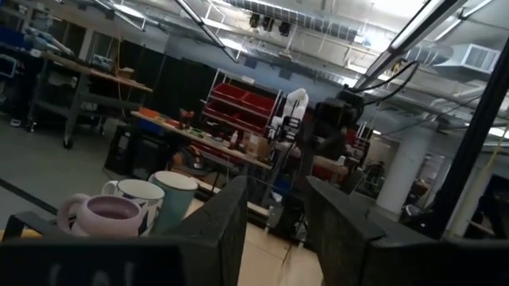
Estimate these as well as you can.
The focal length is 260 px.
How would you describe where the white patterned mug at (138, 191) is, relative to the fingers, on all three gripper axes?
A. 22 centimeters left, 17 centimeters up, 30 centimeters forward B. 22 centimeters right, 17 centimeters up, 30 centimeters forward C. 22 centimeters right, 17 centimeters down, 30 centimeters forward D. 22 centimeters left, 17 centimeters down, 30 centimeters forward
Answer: D
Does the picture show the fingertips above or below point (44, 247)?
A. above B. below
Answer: A
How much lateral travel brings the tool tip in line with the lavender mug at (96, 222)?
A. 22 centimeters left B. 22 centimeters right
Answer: A
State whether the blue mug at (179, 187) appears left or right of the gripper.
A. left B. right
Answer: A
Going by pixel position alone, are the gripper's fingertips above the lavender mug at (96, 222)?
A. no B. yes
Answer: B
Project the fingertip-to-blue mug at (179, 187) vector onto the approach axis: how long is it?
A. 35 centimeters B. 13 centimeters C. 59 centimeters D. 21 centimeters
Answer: A
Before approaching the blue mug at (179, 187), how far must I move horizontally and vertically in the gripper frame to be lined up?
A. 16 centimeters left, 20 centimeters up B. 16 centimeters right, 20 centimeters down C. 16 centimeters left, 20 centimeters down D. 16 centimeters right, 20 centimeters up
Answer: C
